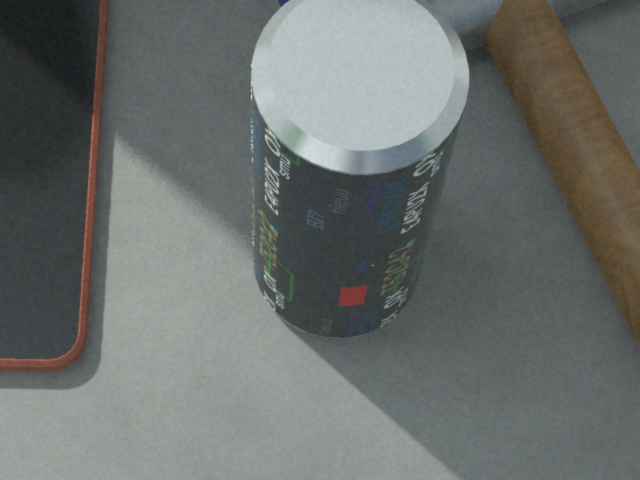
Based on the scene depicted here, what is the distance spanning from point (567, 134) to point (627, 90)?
0.149 ft

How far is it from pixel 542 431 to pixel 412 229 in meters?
0.10

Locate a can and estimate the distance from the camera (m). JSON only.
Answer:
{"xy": [350, 156], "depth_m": 0.376}

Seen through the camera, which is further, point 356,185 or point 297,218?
point 297,218

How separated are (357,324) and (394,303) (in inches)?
0.51

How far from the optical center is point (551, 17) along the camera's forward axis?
0.52m

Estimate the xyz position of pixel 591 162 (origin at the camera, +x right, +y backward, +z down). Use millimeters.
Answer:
(85, -497, -24)

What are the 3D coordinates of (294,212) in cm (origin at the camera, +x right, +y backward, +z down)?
(-0.7, -41.3, -0.7)

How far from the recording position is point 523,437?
0.49 m

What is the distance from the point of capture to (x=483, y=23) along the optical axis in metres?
0.52

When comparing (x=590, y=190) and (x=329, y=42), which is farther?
(x=590, y=190)

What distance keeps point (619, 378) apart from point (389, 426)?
0.242 feet

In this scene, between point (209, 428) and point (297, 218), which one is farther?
point (209, 428)

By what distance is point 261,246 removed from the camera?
462 mm

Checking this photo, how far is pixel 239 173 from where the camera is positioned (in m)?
0.52

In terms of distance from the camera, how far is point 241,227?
0.51 metres

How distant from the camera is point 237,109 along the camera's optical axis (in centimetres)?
52.7

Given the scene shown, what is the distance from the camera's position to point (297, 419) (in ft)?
1.60
